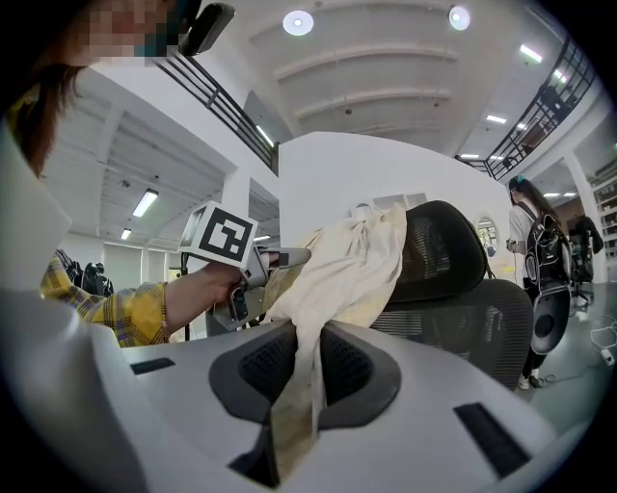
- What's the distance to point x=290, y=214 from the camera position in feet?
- 7.4 feet
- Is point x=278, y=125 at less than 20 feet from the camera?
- Yes
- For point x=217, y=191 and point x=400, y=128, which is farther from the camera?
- Point x=400, y=128
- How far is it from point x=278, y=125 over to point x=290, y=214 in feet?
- 9.8 feet
